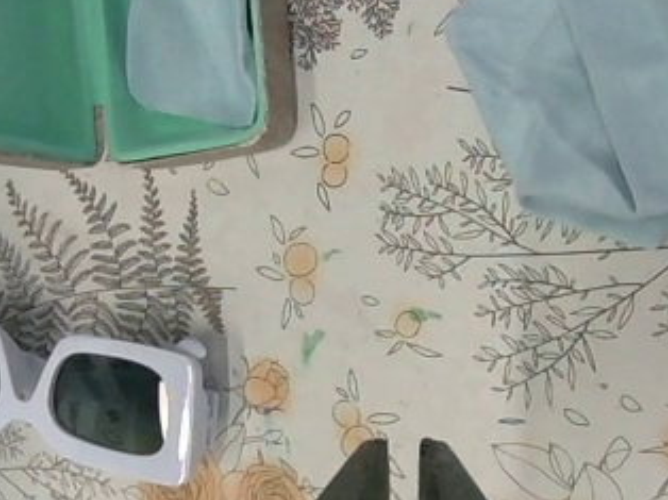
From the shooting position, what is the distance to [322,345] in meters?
0.266

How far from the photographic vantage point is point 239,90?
10.68 inches

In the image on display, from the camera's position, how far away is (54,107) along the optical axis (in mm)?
278

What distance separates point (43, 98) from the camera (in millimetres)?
275

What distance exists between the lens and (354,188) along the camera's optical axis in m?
0.259

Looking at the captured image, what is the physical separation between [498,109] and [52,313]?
0.196 meters

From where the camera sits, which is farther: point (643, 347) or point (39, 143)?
point (39, 143)

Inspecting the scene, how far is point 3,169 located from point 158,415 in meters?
0.133

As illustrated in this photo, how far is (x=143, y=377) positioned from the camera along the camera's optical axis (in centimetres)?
27.8

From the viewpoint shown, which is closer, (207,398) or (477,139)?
(477,139)

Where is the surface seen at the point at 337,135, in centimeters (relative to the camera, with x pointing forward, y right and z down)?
(26.3, 0.1, -3.5)

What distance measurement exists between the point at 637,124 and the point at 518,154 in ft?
0.110

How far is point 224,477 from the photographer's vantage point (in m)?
0.288

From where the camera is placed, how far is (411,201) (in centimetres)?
24.9

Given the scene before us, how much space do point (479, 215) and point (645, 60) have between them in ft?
0.199

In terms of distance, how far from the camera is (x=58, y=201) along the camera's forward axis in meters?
0.331

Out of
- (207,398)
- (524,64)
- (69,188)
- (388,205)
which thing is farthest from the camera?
(69,188)

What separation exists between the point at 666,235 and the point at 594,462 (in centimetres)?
6.4

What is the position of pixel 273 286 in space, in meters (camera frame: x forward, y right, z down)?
(0.276, -0.019, 0.012)

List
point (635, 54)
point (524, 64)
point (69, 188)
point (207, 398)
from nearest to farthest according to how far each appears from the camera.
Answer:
1. point (635, 54)
2. point (524, 64)
3. point (207, 398)
4. point (69, 188)

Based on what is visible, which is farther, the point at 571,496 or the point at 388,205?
the point at 388,205

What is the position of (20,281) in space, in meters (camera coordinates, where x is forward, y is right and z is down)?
(0.343, -0.124, 0.014)

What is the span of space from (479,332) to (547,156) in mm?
54
